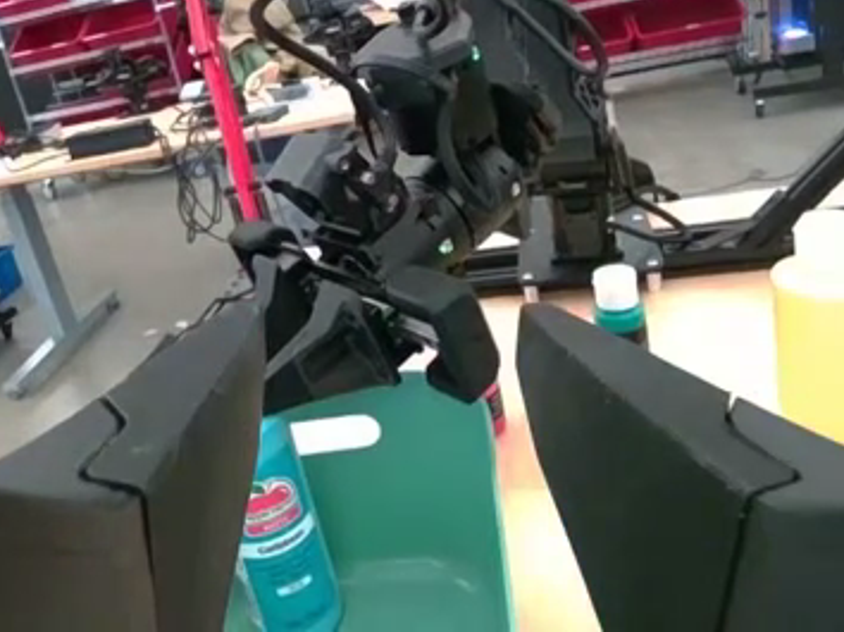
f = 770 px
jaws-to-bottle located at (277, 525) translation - 3.4cm left, then 21.4cm down, then 20.0cm forward.
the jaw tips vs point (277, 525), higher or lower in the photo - Higher.
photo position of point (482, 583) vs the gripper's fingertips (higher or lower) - Lower.
